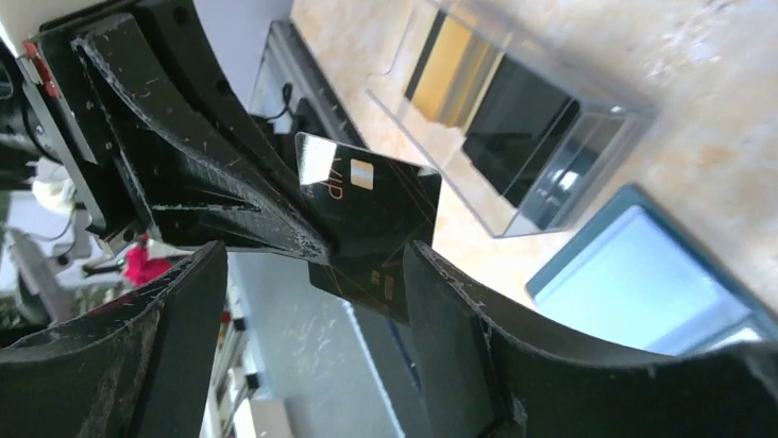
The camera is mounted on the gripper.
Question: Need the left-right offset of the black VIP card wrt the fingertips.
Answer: right 1.9 cm

